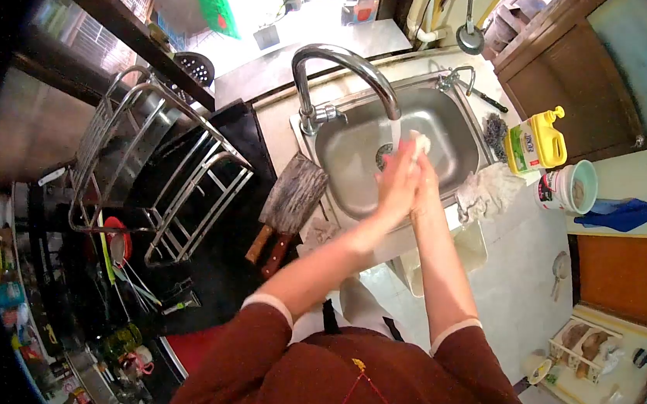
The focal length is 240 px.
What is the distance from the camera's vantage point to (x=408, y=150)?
39.9cm

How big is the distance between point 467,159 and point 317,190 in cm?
50.3

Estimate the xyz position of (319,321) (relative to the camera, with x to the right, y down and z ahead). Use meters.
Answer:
(-0.016, 0.297, 0.540)

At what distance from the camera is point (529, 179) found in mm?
545

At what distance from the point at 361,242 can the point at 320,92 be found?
1.508ft

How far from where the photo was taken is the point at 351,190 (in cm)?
73.9

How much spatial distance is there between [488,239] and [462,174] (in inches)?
37.25

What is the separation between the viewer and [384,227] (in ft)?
1.205

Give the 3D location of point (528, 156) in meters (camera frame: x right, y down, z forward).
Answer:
(0.543, -0.124, 0.456)

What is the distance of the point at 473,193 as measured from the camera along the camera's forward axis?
0.525 m

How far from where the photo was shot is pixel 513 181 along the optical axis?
546 mm

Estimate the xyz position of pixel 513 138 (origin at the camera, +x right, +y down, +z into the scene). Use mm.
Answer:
(540, -187, 505)

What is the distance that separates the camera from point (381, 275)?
1.319 meters

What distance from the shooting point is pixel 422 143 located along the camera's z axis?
40.8 centimetres

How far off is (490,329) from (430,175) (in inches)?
69.46

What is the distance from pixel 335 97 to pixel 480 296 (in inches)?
60.82

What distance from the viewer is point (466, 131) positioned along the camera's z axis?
0.667 metres

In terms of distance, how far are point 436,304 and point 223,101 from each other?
2.499 feet
